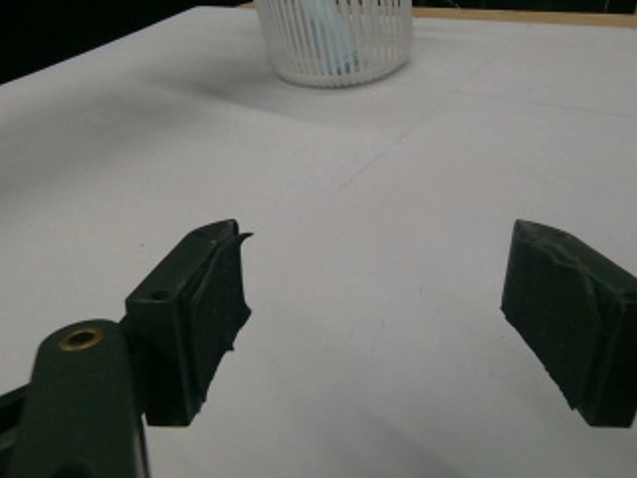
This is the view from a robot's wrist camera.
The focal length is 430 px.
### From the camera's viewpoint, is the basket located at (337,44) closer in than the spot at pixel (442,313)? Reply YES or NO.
NO

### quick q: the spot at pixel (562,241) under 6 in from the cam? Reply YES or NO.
YES

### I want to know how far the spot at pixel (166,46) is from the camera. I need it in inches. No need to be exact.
around 21 in

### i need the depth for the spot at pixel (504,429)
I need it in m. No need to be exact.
around 0.13 m

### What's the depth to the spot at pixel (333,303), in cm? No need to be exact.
around 18 cm

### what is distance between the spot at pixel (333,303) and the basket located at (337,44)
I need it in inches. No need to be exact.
around 9 in

